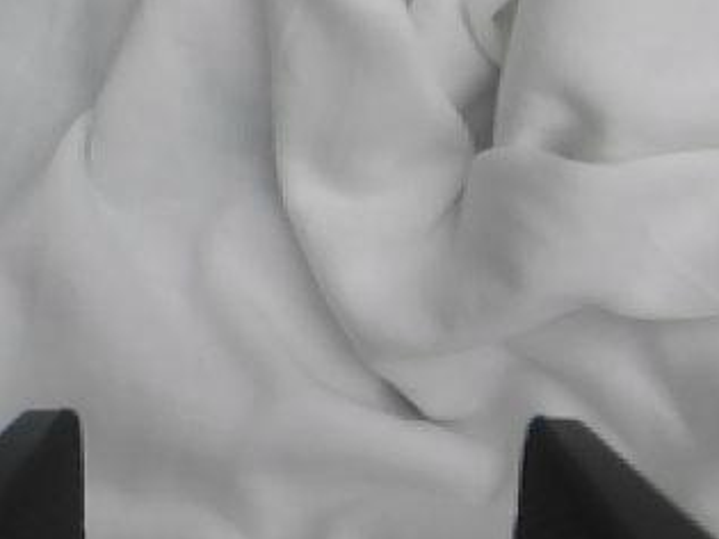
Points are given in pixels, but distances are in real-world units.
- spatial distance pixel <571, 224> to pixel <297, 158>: 5.0 cm
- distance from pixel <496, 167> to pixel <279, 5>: 4.9 cm
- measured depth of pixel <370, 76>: 19.9 cm
